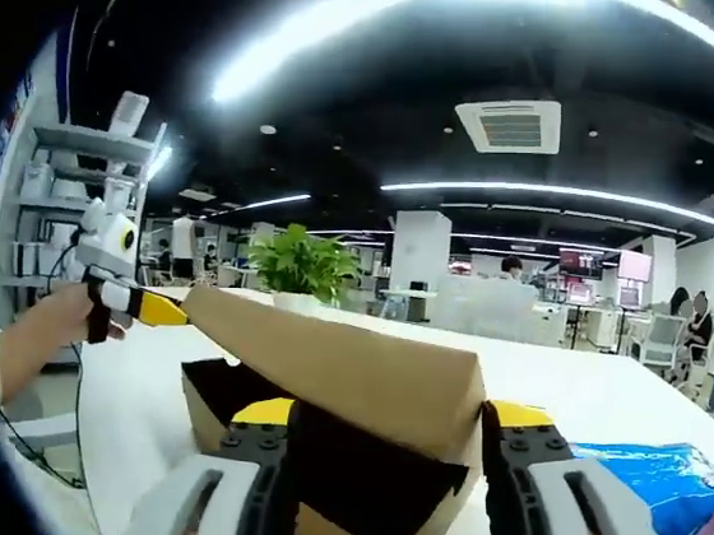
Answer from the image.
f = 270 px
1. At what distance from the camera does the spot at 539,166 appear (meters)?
2.630
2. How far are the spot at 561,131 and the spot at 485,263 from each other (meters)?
3.641
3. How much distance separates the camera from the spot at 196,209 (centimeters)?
535.7
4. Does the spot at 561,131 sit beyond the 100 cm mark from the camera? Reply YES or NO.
YES
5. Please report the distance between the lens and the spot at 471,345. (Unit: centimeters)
80.7
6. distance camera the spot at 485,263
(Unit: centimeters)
518.1
